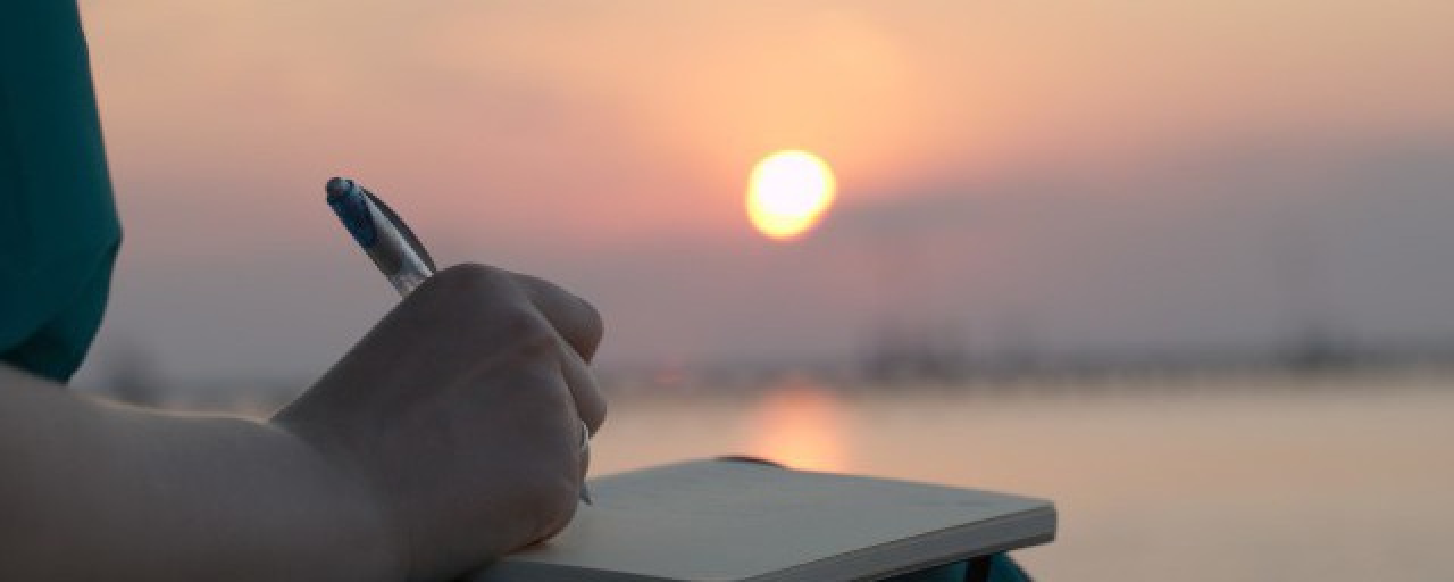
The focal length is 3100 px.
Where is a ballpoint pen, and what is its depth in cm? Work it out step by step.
Location: (394, 248)
Edges: (330, 180), (589, 503)
Span in pixels = sqrt((589 - 330)^2 + (503 - 180)^2) = 414 px
Real span ≈ 13.3 cm
Depth = focal length * real span / span in pixels = 3100 * 13.3 / 414 = 99.6 cm
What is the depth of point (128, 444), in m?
0.779
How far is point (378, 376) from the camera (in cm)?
88.2
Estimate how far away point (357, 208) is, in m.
0.991
